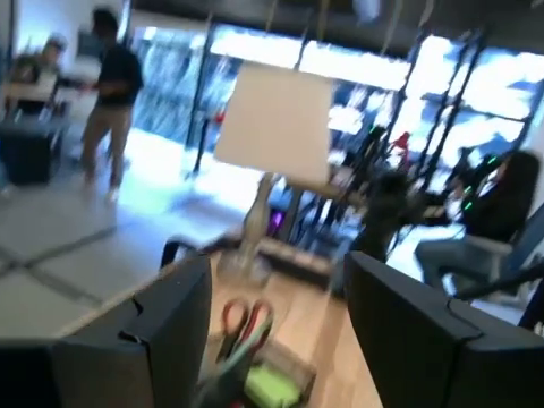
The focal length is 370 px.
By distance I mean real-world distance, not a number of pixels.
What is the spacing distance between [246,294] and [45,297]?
1.573 metres

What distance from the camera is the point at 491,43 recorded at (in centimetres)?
422.6

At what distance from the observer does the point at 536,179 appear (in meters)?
2.251

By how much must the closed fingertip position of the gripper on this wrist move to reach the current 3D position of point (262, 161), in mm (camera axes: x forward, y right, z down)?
(588, -22, -100)

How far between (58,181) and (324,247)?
263.7cm

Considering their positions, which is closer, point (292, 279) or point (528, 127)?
point (292, 279)

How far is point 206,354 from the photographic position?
1.518ft

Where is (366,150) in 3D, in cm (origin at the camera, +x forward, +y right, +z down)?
(237.0, 59.2, -34.0)

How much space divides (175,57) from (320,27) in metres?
1.905

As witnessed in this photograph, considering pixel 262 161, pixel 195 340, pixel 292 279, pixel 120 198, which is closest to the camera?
pixel 195 340

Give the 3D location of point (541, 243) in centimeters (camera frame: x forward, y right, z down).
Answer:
(231.2, 161.9, 23.7)

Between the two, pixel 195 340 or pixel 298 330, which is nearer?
pixel 195 340

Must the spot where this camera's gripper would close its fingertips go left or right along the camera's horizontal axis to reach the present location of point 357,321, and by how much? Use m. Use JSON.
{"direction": "right", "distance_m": 0.020}

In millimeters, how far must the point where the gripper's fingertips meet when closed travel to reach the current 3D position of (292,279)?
855

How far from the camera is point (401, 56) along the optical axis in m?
4.163

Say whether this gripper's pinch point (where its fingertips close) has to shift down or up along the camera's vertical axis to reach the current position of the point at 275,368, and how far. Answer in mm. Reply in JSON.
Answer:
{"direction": "down", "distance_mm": 242}

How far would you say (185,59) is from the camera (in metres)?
4.738

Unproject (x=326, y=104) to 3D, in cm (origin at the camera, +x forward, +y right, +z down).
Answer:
(73.6, 10.7, -19.6)

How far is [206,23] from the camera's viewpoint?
179.38 inches

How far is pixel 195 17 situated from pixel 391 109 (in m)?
2.674

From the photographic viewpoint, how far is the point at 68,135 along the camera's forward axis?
11.858 ft

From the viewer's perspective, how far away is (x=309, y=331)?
74.2 cm

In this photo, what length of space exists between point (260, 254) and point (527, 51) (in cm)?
457.4

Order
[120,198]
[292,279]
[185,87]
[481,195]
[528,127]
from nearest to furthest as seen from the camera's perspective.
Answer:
[292,279]
[481,195]
[120,198]
[528,127]
[185,87]

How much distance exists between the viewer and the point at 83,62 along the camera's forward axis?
3531mm

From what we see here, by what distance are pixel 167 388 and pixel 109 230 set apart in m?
3.015

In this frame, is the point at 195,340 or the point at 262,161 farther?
the point at 262,161
